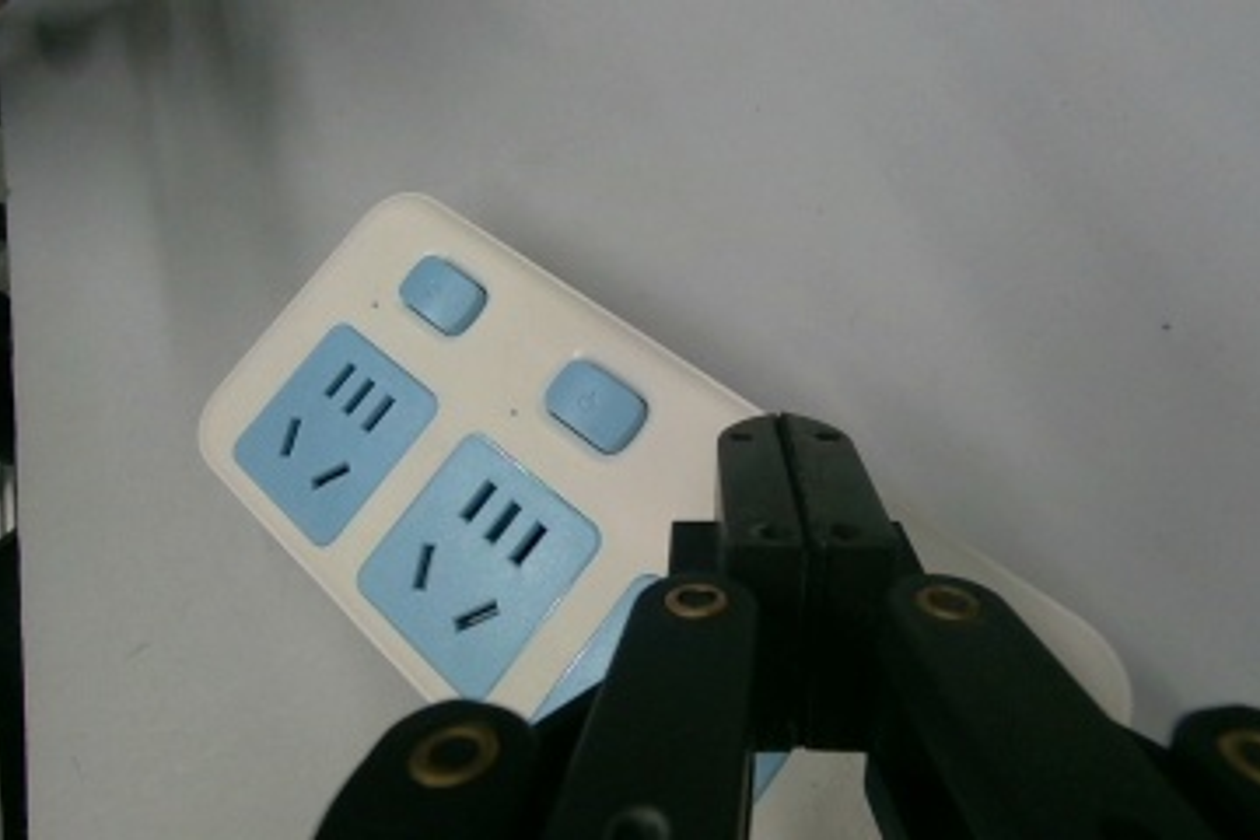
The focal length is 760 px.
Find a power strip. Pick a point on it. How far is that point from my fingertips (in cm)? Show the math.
Where the fingertips would meet: pixel (759, 464), depth ≈ 11.2 cm
Power strip: pixel (460, 432), depth ≈ 13.7 cm
Forward = object depth - fingertip depth = 13.7 - 11.2 = 2.5 cm
Right of the fingertips ≈ -5.2 cm
Down from the fingertips ≈ -0.4 cm
Total distance = √(forward² + right² + down²) = √(2.5² + (-5.2)² + (-0.4)²) = 5.8 cm
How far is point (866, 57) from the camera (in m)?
0.179
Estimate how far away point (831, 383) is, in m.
0.154
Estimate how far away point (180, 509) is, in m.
0.186
